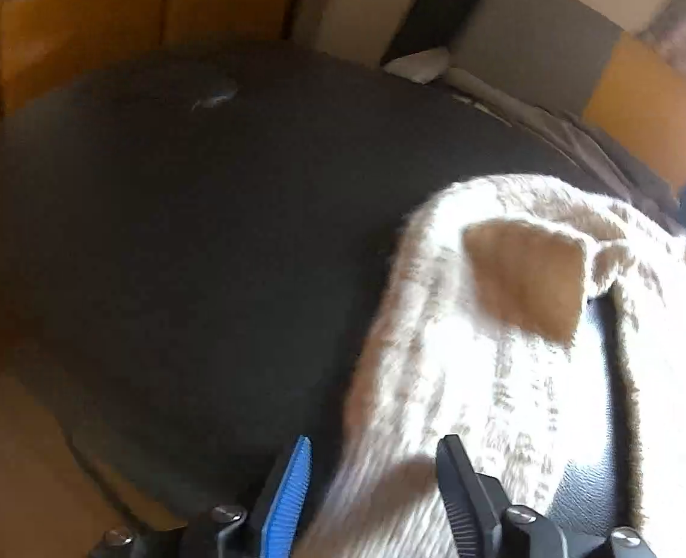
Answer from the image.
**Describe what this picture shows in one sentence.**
A gripper with two jaws, one with a blue inner face, is held over a fuzzy cream and brown knitted item lying on a dark, leather-like surface.

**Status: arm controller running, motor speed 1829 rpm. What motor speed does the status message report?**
The reported motor speed is 1829 rpm.

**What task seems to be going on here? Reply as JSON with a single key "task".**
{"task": "reaching to pick up a piece of clothing or soft fabric"}

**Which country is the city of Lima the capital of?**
Peru

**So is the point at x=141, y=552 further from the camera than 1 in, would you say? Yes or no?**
Yes.

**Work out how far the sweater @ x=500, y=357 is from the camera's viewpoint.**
6.4 in.

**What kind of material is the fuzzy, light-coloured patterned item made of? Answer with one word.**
Fabric

